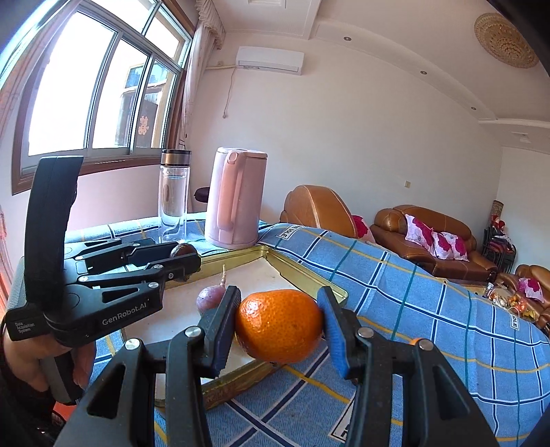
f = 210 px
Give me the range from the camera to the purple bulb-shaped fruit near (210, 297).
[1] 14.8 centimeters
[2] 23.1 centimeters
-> 2
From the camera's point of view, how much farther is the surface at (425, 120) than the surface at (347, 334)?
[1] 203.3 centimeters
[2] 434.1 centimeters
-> 1
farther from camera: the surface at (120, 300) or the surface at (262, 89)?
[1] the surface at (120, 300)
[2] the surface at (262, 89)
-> 2
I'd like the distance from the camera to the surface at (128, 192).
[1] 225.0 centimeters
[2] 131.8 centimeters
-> 2
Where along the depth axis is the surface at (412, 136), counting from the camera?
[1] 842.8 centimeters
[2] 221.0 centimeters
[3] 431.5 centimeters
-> 2
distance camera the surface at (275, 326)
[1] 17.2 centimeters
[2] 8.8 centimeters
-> 2
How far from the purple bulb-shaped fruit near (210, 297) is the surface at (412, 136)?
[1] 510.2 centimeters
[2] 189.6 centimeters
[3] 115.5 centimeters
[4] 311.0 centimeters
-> 4
